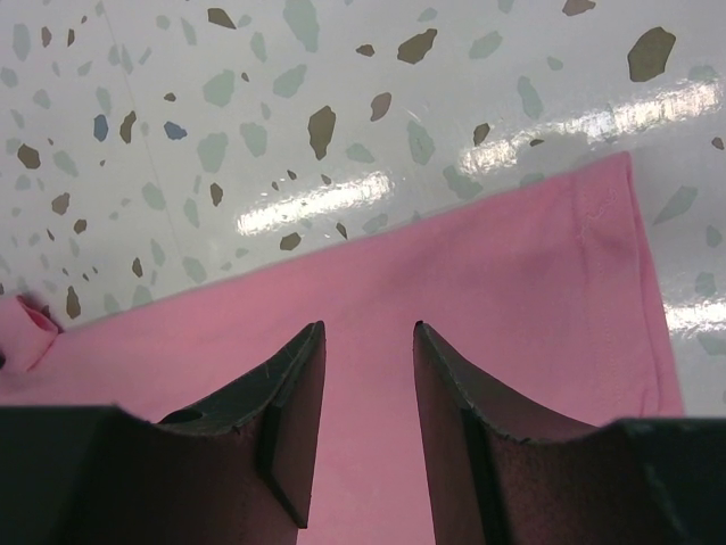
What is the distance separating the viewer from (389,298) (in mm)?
228

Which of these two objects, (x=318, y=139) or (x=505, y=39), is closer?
(x=505, y=39)

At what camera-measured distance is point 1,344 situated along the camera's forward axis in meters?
0.361

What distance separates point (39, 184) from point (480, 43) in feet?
0.965

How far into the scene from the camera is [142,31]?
24.7 centimetres

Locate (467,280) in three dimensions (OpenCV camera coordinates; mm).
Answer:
(49, 4, 211)

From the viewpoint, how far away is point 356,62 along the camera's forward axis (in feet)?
0.681

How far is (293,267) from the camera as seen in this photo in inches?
9.64

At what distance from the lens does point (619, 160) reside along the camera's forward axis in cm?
17.7

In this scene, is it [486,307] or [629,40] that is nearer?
[629,40]

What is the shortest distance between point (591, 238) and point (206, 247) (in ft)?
0.667

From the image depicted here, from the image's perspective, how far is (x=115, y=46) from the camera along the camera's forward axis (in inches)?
10.06

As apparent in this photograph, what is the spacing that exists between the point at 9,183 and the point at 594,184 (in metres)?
0.367

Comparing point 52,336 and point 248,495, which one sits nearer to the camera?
point 248,495

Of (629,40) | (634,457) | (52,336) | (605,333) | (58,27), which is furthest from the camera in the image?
(52,336)

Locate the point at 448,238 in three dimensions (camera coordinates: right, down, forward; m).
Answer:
(0.040, -0.016, 0.210)

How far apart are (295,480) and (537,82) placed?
0.174 metres

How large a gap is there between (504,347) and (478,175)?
82mm

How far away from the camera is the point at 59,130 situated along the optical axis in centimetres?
28.6

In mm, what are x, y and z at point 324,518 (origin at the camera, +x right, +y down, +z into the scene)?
(-24, 154, 277)

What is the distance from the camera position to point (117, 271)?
29.5cm

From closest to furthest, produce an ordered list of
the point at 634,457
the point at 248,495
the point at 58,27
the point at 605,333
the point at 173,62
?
the point at 634,457 → the point at 248,495 → the point at 605,333 → the point at 173,62 → the point at 58,27

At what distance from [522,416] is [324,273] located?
17.4 centimetres
